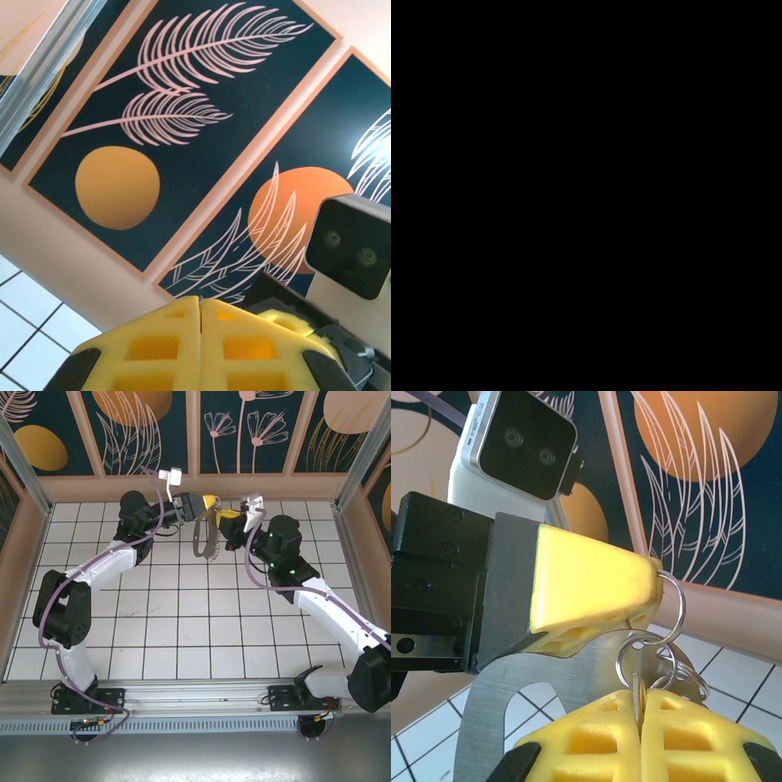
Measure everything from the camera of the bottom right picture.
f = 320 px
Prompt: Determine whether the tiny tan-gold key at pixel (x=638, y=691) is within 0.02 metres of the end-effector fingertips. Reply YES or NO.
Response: YES

